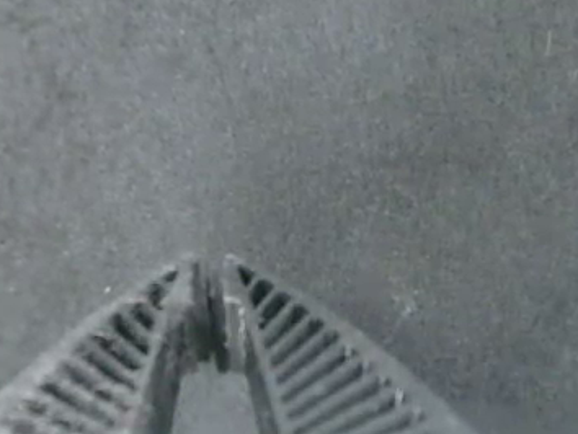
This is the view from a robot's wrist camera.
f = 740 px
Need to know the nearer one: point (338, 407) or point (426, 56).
point (338, 407)
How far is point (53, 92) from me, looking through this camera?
15.2 centimetres
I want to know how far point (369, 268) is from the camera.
15.6 centimetres
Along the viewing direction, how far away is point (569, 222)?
16.0 centimetres
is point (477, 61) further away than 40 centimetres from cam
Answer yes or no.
no
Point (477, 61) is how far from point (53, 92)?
9.1 centimetres
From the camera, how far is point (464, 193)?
15.9 centimetres
